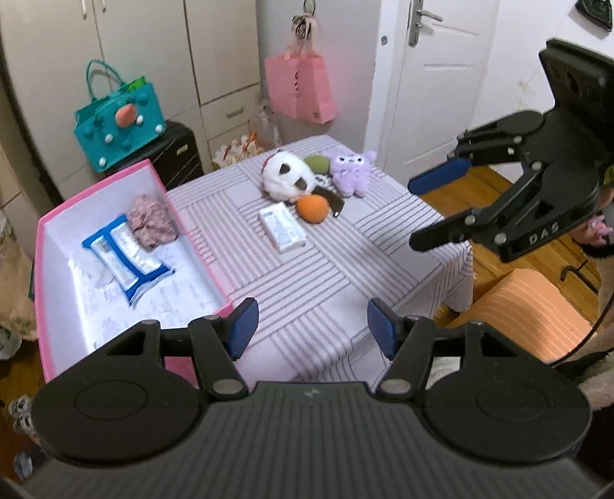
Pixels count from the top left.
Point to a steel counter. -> The camera can't see the steel counter from here.
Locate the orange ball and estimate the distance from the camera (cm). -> (314, 208), 42.0 cm
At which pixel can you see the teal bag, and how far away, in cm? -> (119, 123), 68.8 cm
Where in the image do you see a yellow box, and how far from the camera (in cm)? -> This photo doesn't show any yellow box.
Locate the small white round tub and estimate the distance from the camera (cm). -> This photo doesn't show any small white round tub.
